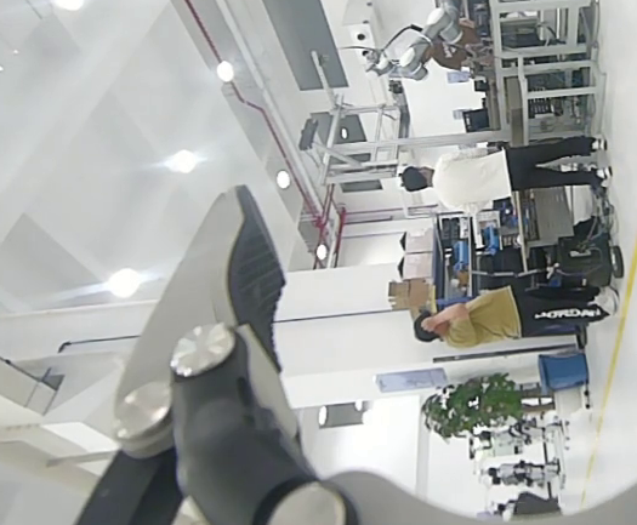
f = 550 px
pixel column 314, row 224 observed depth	8.46 m.
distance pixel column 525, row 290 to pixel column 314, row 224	4.41 m.
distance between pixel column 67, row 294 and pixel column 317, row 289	2.29 m.
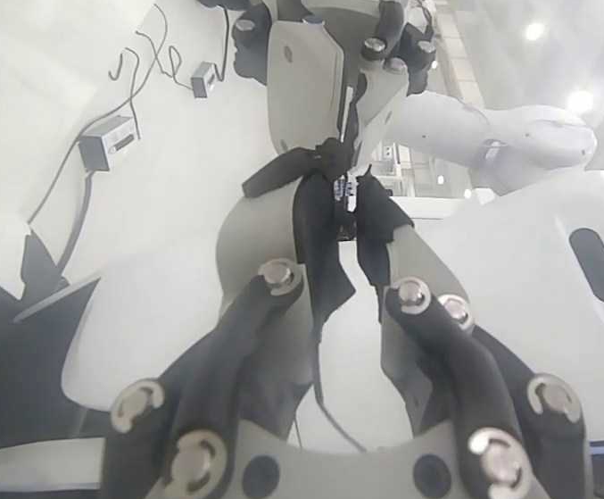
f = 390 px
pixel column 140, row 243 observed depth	1.94 m.
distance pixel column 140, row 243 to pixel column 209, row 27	1.55 m.
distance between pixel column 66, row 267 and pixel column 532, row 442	1.68 m.
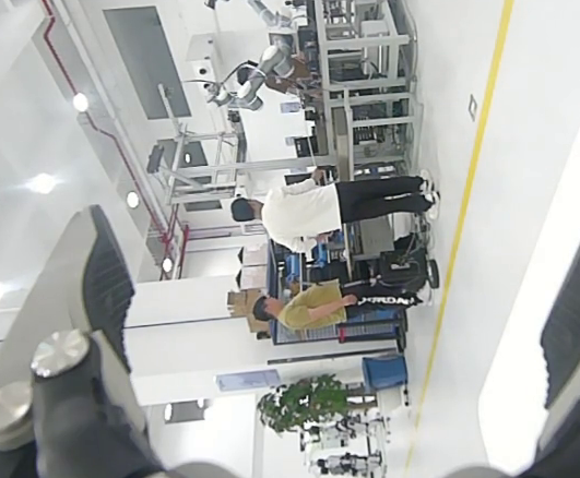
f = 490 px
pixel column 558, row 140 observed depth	1.72 m.
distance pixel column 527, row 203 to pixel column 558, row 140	0.42 m.
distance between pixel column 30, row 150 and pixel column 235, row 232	3.12 m.
